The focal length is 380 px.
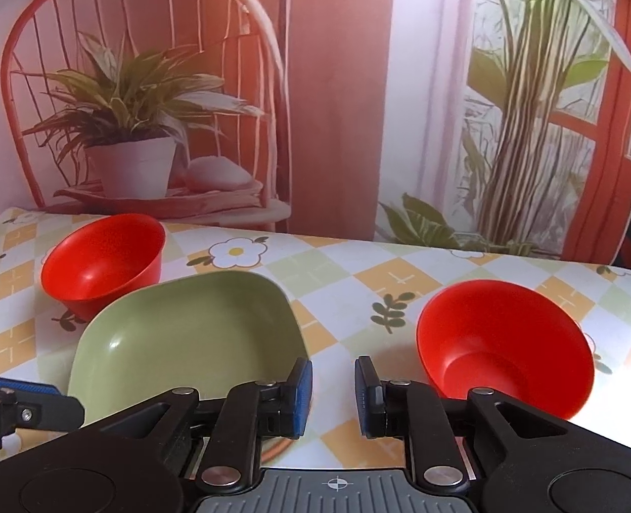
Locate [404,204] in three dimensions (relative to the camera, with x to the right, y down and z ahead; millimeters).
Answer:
(116, -69, 486)

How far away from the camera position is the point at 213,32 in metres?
0.358

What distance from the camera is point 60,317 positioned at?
291 millimetres

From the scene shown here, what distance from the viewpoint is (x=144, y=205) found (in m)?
0.500

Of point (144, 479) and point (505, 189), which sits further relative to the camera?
point (505, 189)

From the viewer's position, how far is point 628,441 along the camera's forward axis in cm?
17.7

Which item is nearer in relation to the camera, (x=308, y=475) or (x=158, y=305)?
(x=308, y=475)

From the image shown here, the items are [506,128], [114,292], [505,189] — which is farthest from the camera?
[505,189]

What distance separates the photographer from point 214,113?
427 mm

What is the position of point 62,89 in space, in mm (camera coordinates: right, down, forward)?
(-336, -225, 383)

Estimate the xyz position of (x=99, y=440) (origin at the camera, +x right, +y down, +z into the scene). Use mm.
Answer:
(-43, 35, 59)

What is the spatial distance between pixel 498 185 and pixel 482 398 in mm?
442

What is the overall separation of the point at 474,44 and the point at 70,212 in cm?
62.3

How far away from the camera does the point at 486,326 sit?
0.822 feet

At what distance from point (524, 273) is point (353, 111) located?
0.262m

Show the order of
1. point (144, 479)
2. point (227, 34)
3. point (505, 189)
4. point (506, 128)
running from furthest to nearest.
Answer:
point (505, 189) > point (506, 128) > point (227, 34) > point (144, 479)

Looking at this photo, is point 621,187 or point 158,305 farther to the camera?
point 621,187

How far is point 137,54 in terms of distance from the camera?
36.8 cm

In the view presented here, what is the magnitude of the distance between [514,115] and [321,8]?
25.8cm

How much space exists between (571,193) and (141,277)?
1.712 ft

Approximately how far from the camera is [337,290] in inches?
12.60

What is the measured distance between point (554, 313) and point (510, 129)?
279 mm

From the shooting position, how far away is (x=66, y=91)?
38.7 cm
